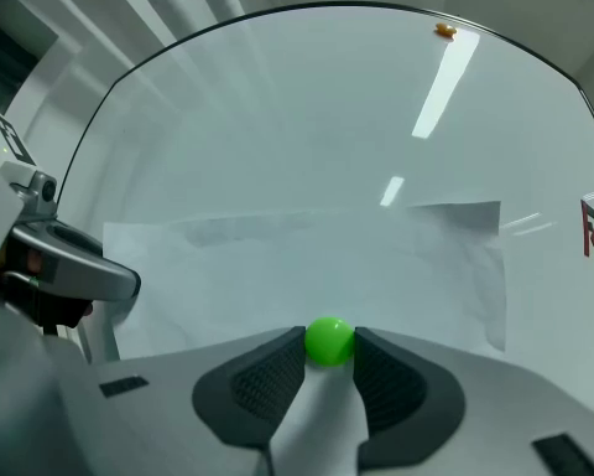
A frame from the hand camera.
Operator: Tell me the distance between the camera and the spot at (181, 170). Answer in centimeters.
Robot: Around 16.3 centimeters
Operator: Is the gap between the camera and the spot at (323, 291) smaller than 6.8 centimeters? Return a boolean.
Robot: False
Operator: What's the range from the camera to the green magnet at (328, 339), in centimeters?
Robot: Around 10.4 centimeters
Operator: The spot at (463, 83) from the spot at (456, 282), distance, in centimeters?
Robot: Around 18.7 centimeters
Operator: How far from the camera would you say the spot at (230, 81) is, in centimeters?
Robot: Around 17.3 centimeters
